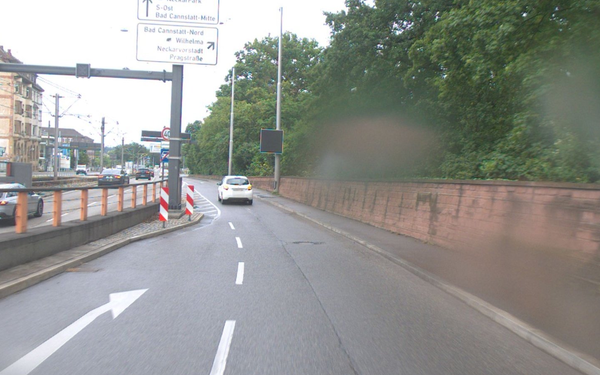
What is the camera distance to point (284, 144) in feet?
146

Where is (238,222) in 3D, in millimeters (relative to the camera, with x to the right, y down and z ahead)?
(-2424, 1315, 26860)

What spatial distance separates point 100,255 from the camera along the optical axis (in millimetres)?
14715

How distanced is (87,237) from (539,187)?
32.8ft

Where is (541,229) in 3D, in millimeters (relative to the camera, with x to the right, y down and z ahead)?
(4338, 729, 12165)

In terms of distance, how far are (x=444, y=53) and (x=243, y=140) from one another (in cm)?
6247

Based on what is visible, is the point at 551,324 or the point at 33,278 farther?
the point at 33,278

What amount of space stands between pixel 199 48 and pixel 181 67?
96 centimetres

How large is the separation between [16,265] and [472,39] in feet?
44.9

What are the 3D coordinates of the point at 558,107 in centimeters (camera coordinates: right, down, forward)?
(595, -176, 1559)

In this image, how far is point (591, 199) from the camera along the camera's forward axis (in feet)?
34.8

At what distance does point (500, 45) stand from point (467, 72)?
279 centimetres

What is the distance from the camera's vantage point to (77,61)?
82.0 feet

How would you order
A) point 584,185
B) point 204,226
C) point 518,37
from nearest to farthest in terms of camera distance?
point 584,185 < point 518,37 < point 204,226

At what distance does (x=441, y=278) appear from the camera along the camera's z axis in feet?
40.7

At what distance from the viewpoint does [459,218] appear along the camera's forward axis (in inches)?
637

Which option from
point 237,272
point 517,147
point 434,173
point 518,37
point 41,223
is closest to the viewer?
point 237,272

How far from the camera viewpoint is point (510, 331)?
7859 millimetres

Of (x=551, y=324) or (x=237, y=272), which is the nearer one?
(x=551, y=324)

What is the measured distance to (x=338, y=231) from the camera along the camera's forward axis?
22.8 meters

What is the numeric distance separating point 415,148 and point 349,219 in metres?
3.86

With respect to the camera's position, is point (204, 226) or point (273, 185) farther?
point (273, 185)

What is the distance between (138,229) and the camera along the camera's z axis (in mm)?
20928
